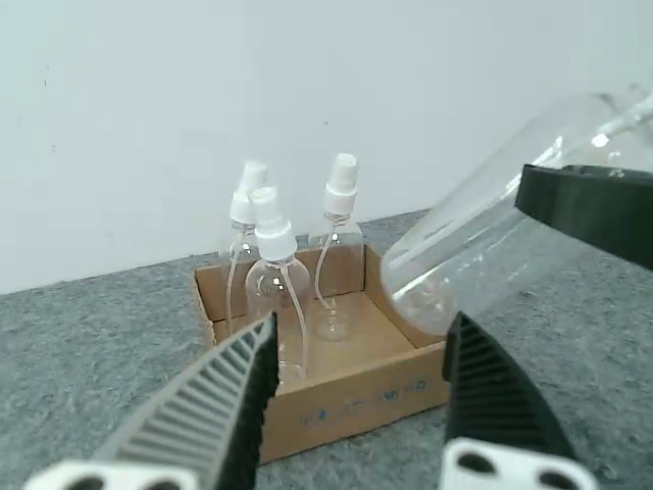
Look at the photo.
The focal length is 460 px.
**The spot at pixel x=325, y=402: less than 10 cm from camera?
a: Yes
b: No**
b

**the spot at pixel x=213, y=472 further from lens than the white wall near x=122, y=101
a: No
b: Yes**
a

**Under 30 cm from the camera, the spot at pixel x=363, y=149?
a: Yes
b: No**
b

**Give the 3D distance separating the white wall near x=122, y=101 and the spot at pixel x=646, y=321.
a: 51 cm
b: 111 cm**
a

**Which is the far one, the spot at pixel x=43, y=135 or the spot at pixel x=198, y=456?
a: the spot at pixel x=43, y=135
b: the spot at pixel x=198, y=456**
a

**depth of the spot at pixel x=335, y=349
a: 67 cm
b: 37 cm**
b

**What's the depth of the spot at pixel x=646, y=321 in this frame?
a: 29 cm
b: 15 cm
c: 21 cm
d: 41 cm**
d

**what's the real distance the spot at pixel x=198, y=456 to the spot at pixel x=363, y=149
a: 81 cm
b: 20 cm
c: 51 cm
d: 32 cm**
c

